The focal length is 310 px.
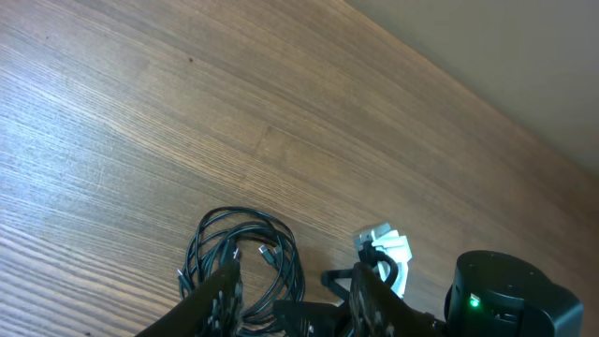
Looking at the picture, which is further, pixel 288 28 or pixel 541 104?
pixel 541 104

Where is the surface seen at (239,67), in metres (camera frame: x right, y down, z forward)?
(-0.083, -0.138, 0.412)

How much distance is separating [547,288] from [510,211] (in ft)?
1.442

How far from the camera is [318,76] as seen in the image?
462mm

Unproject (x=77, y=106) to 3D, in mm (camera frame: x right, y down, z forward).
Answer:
(-241, -68, 325)

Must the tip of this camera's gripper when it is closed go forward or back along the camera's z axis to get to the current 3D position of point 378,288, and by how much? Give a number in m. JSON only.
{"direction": "back", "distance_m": 0.021}

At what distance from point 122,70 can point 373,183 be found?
361 millimetres

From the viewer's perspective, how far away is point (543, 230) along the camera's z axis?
589 millimetres

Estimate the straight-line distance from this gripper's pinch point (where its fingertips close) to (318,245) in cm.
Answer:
30.9

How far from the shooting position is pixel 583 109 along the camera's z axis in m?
0.568

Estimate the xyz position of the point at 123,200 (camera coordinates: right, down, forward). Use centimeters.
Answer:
(-18.8, 3.3, 32.1)

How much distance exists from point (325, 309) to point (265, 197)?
16.3 centimetres

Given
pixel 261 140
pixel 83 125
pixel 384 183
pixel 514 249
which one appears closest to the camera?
pixel 83 125

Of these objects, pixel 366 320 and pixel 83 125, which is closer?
pixel 366 320

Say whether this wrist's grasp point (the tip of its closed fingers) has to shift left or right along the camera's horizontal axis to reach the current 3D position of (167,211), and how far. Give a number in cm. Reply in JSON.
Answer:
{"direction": "left", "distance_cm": 14.6}

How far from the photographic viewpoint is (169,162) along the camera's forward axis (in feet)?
1.143

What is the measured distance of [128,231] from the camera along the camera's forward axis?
31.6 cm

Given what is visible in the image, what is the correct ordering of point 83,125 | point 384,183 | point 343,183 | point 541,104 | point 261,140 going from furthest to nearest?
1. point 541,104
2. point 384,183
3. point 343,183
4. point 261,140
5. point 83,125

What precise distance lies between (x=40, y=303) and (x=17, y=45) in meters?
0.264

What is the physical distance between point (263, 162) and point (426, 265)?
29.1 centimetres

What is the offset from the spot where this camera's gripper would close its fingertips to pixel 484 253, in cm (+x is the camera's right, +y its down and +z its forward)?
(14.4, 3.1, 13.8)

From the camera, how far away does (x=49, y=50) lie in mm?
327

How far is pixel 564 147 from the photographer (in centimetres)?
66.7

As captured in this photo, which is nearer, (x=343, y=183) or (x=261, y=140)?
(x=261, y=140)

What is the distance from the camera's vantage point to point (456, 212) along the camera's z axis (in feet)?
1.665

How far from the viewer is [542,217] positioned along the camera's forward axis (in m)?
0.597

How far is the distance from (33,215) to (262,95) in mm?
282
